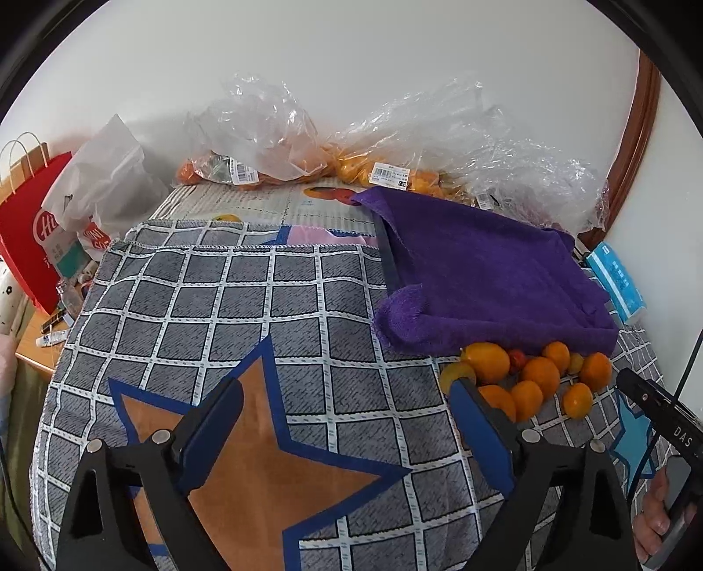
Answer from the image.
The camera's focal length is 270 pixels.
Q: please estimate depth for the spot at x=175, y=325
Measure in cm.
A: 17.7 cm
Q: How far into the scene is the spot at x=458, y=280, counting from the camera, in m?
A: 0.258 m
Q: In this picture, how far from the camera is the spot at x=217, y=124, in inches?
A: 7.3 in
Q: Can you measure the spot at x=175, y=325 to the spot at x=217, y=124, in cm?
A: 18.2 cm
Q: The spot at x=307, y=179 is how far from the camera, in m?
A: 0.354 m
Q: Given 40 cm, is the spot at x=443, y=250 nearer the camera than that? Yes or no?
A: Yes
